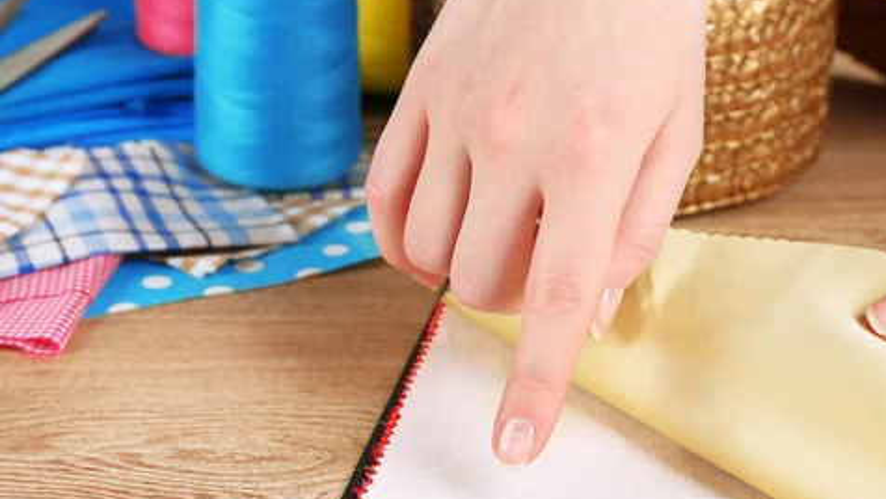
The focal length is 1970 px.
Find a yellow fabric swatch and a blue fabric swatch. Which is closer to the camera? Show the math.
Yellow fabric swatch: pixel (799, 393), depth ≈ 52.7 cm
Blue fabric swatch: pixel (241, 274), depth ≈ 64.3 cm
Comparison: 52.7 < 64.3
Closer to the camera: yellow fabric swatch
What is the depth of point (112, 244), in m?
0.63
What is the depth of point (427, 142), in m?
0.51
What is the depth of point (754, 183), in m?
0.70
